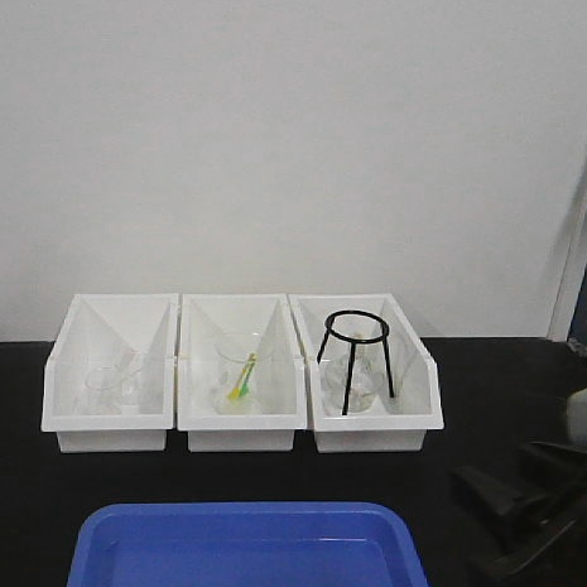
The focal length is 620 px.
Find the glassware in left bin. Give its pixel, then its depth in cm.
(107, 389), 85.7 cm
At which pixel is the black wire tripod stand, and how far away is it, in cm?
(343, 312), 91.4 cm
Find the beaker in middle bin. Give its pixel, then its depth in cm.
(237, 362), 93.7 cm
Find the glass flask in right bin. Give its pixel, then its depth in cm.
(366, 391), 85.3 cm
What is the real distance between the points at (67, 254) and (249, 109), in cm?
34.8
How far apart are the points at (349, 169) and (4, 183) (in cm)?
50.3
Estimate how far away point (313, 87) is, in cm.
85.9
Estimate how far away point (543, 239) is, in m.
0.96
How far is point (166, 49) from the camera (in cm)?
83.6
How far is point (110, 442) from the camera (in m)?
0.77
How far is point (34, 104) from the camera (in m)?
0.86
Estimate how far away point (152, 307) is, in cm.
91.6
